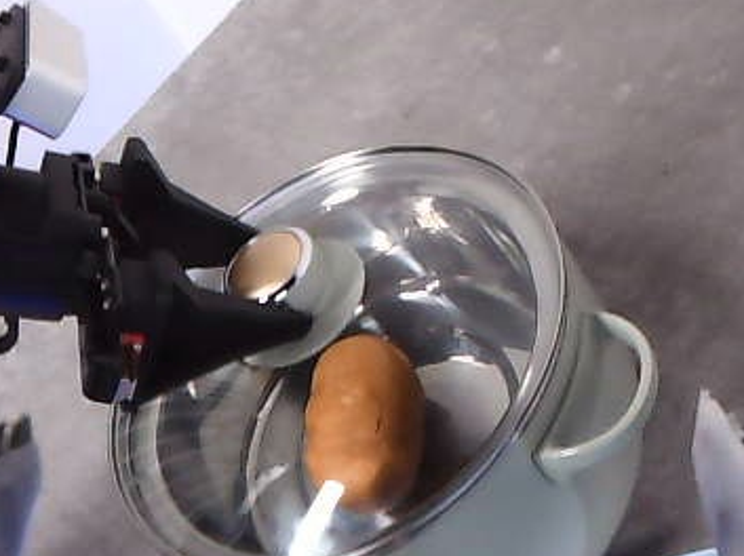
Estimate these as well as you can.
Prompt: Tell me: which way should the gripper move sideways to line up with the lid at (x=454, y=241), left or right?
Response: Right

Prompt: To be placed on the lid, does the potato have to go down or up in the frame?
Response: Up

